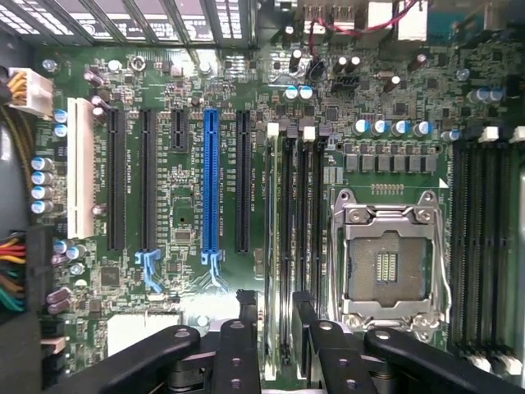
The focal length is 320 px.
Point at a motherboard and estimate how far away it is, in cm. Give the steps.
Pixel: (225, 176)
Edge pixels: (37, 217), (475, 214)
Apparent span = √((475 - 37)² + (217 - 214)²) = 438 px
True span ≈ 28.9 cm
Distance from the camera = focal length × true span / apparent span = 320 × 28.9 / 438 = 21.1 cm
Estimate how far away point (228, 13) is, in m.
0.170
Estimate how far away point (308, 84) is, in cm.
21.3
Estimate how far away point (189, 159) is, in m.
0.212
